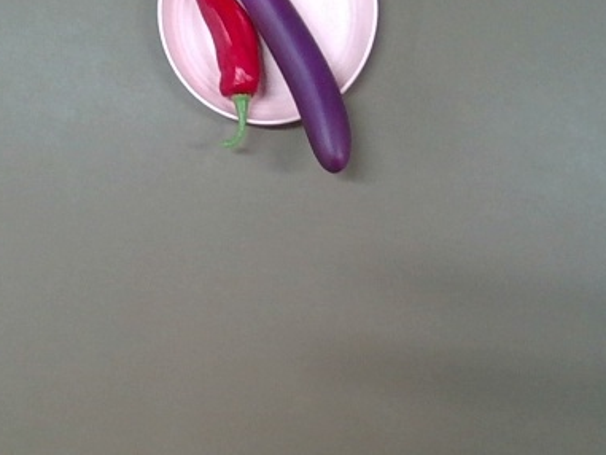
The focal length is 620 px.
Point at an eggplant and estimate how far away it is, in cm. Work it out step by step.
Location: (283, 32)
Edges: (266, 45), (304, 26)
Span in pixels = √((304 − 266)² + (45 − 26)²) = 42 px
Real span ≈ 3.7 cm
Depth = focal length × real span ÷ span in pixels = 620 × 3.7 ÷ 42 = 54.6 cm
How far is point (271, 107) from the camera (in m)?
0.58
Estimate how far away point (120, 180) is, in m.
0.61
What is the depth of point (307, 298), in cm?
62.6
